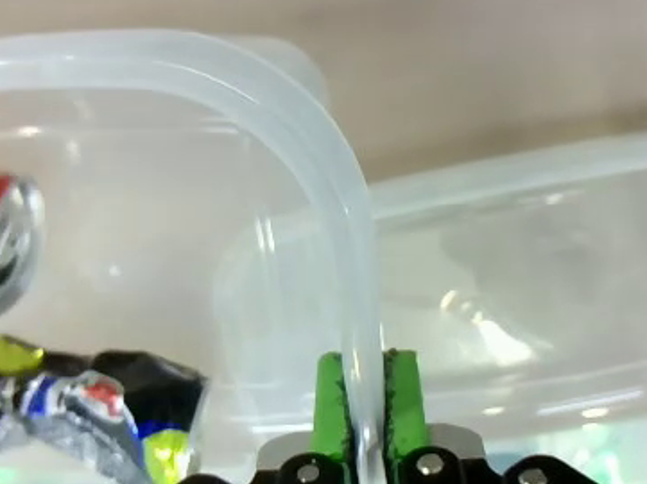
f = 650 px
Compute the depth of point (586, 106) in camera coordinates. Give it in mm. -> Point (586, 106) has a depth from the camera of 316 mm.
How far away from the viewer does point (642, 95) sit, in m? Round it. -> Along the camera's viewing axis, point (642, 95) is 0.31 m out.
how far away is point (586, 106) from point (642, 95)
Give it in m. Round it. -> As the crow flies, point (642, 95) to point (586, 106) is 0.03 m.
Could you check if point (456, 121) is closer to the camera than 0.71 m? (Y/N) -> Y
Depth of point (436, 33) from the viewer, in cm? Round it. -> The distance from the camera to point (436, 33) is 31 cm.
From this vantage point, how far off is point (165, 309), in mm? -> Point (165, 309) appears at a camera distance of 354 mm.
